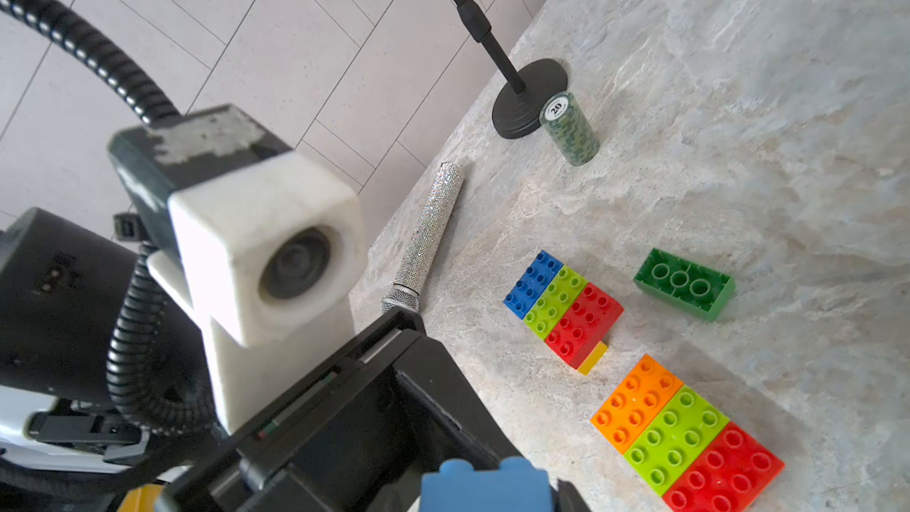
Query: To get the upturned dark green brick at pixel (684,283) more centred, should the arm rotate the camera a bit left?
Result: no
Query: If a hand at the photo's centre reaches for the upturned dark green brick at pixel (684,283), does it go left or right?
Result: right
